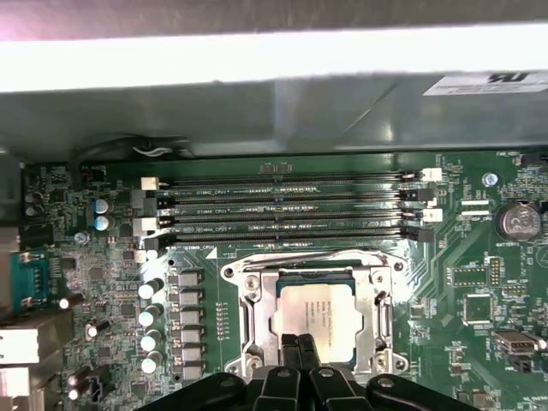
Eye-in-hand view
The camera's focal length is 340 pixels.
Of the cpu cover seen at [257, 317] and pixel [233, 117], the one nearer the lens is pixel [233, 117].
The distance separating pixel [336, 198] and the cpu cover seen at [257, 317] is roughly 0.08 m.
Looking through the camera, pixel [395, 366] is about 0.19 m away.
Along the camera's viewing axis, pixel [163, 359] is 0.19 m out.
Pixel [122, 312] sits 0.19 m from the camera.
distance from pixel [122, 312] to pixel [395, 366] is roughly 0.16 m
